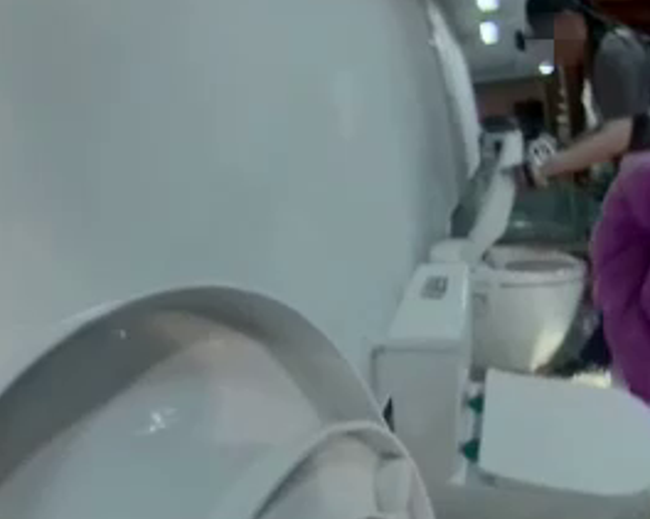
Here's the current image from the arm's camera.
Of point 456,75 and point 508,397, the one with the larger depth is point 456,75.
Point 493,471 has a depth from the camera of 67.7cm.
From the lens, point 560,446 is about 71.5cm away.
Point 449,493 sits 71.8cm from the camera.
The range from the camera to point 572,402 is 84.4cm.
